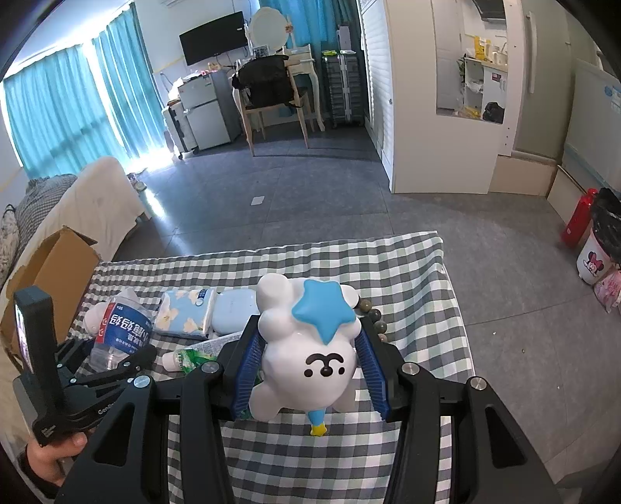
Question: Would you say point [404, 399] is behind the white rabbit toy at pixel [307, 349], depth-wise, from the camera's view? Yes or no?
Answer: no

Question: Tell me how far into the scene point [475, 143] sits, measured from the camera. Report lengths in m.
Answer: 0.869 metres

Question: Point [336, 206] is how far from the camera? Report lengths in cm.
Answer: 116.4 centimetres

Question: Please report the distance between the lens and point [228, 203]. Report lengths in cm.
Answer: 135.2 centimetres

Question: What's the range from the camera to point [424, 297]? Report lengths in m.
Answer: 0.187 metres

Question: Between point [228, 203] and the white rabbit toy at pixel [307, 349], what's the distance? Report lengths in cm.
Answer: 140.7 centimetres

